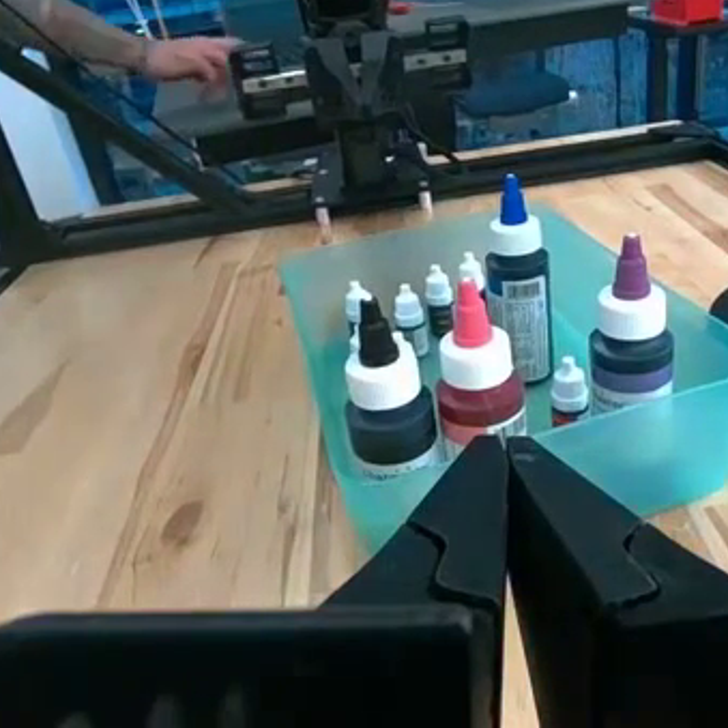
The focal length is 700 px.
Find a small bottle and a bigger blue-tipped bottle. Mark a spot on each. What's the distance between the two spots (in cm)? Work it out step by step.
Small bottle: pixel (482, 396), depth ≈ 25.4 cm
Bigger blue-tipped bottle: pixel (520, 265), depth ≈ 36.5 cm
Offset across the image ≈ 6.5 cm
Depth offset = 36.5 − 25.4 = 11.1 cm
Straight-line distance = √(offset across the image² + depth offset²) = √(6.5² + 11.1²) = 12.9 cm
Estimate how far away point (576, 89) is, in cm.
263.3
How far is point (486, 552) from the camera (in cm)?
6.8
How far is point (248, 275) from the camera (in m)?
0.610
